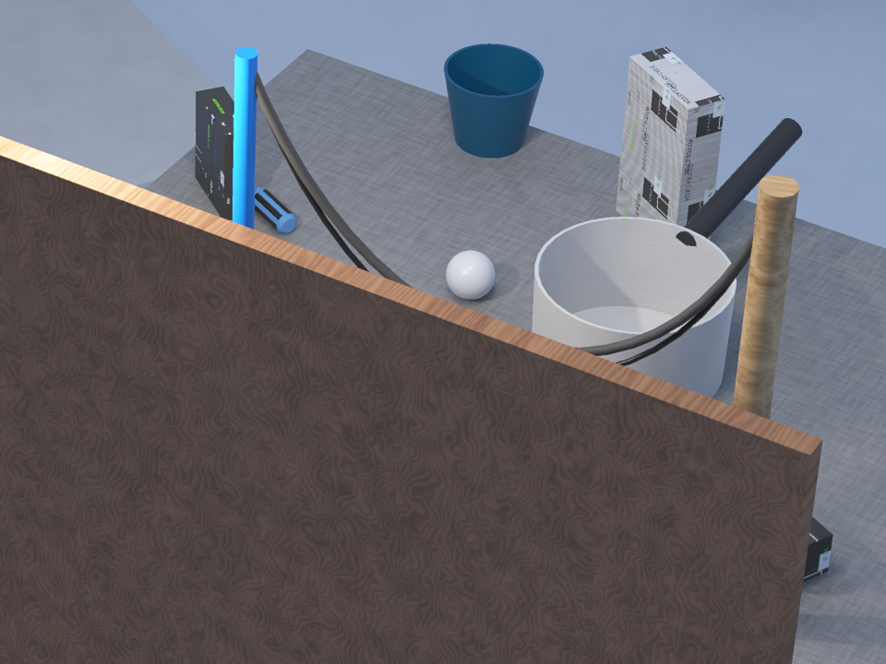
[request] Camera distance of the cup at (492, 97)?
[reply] 3.35 m
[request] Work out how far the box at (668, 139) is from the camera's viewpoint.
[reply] 3.23 m
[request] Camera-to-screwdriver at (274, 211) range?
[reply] 3.29 m
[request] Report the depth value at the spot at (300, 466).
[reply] 2.69 m
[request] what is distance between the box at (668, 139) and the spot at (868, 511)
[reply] 0.41 m
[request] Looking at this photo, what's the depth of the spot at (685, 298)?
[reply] 3.20 m
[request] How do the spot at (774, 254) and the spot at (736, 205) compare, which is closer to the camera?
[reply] the spot at (774, 254)
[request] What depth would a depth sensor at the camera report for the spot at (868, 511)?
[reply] 3.02 m
